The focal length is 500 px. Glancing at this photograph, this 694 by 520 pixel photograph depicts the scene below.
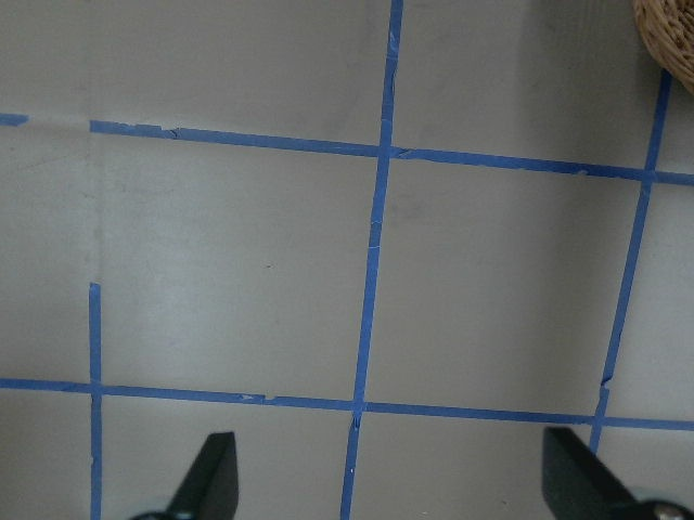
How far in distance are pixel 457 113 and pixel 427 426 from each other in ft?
0.95

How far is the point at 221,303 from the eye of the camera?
0.45 m

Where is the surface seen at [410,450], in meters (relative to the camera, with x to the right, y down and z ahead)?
(0.059, 0.185, 0.489)

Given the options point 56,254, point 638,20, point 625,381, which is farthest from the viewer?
point 625,381

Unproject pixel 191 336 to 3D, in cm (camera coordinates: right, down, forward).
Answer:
(-14.4, 7.0, 45.9)

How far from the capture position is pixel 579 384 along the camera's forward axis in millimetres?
481

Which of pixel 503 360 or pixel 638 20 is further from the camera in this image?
pixel 503 360

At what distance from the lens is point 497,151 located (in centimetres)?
43.4

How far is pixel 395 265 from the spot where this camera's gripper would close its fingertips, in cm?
29.7

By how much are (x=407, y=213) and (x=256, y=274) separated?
0.472ft

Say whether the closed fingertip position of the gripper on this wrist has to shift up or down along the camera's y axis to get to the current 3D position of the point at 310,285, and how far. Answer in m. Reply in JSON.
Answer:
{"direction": "up", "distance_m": 0.035}

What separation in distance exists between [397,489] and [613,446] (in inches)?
8.55

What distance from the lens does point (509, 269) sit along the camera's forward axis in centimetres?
45.6

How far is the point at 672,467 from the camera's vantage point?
503 millimetres

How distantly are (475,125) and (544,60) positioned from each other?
7.7 cm

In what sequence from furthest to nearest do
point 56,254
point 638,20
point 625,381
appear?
point 625,381, point 56,254, point 638,20

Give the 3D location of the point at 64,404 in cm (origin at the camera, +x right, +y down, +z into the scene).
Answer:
(-26.5, 13.5, 46.8)

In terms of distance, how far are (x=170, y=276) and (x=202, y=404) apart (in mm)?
125

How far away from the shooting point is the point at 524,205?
0.44 meters

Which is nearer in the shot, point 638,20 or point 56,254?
point 638,20

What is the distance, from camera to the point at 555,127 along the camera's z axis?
0.43 metres

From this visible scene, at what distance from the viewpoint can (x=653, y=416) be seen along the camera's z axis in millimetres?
491

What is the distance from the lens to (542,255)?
1.490ft

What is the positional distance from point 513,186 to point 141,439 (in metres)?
0.41

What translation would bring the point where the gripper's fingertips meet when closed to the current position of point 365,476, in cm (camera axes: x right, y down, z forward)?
(0.5, 15.4, 33.3)

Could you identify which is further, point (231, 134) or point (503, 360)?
point (503, 360)

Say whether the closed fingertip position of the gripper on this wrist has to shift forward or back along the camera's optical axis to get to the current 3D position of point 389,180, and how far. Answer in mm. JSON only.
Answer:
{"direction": "forward", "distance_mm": 276}
